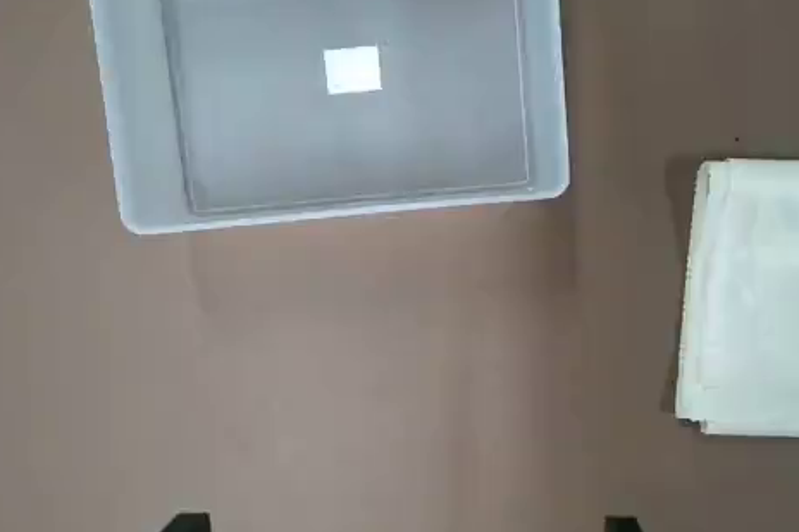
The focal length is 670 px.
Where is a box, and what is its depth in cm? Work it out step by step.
Position in the image: (343, 207)
Endpoints: (99, 62), (561, 33)
Size in pixels = sqrt((561 - 99)^2 + (62 - 33)^2) = 463 px
Actual size ≈ 32.5 cm
Distance from the camera = focal length * actual size / size in pixels = 670 * 32.5 / 463 = 47.0 cm
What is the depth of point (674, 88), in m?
0.567
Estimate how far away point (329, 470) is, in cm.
60.8
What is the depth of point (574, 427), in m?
0.604
